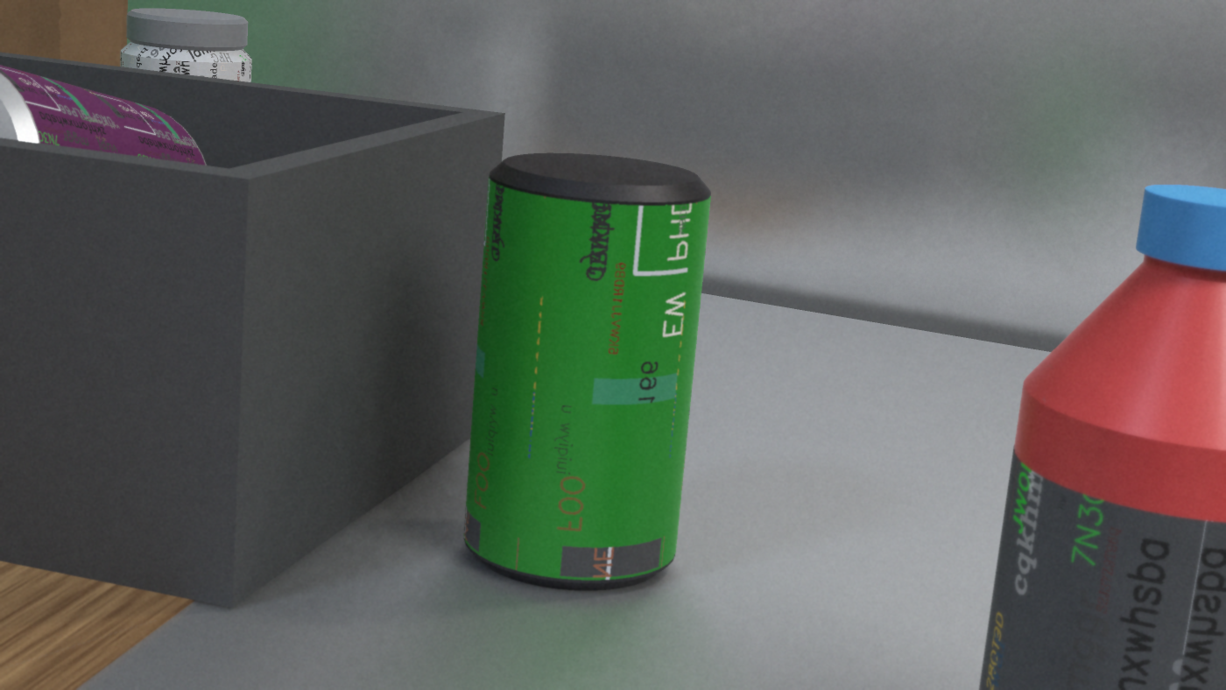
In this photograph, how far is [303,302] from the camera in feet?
1.718

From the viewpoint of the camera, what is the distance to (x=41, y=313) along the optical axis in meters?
0.506

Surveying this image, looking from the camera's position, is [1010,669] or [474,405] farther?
[474,405]

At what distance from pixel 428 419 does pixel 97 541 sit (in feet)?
0.488

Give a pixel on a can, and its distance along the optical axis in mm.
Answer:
(584, 368), 524 mm

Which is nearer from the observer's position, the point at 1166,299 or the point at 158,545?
the point at 1166,299

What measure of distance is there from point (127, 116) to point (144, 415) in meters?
0.147

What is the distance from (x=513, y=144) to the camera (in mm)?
1029

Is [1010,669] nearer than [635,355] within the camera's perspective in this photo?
Yes

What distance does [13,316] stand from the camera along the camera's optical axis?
1.668 feet

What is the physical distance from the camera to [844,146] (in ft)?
3.135

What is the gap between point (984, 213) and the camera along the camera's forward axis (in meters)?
0.934

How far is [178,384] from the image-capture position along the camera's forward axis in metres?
0.498

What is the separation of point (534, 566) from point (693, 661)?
0.063m

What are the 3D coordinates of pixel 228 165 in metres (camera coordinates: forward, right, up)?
(0.690, -0.144, 0.068)

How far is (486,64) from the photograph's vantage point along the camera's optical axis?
1.026 meters

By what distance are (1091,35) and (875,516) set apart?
0.365 metres

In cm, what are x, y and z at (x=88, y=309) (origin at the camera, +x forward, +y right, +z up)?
(50.1, -14.3, 1.0)
